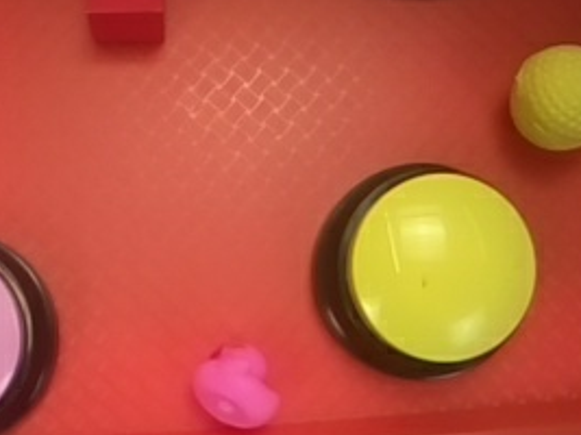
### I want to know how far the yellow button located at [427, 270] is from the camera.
26.8cm

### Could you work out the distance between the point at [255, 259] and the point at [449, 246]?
7.5cm

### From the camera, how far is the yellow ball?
28.8cm

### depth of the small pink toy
26.6cm

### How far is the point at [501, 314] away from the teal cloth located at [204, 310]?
Can't see any teal cloth

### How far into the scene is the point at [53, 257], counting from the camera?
28.3cm

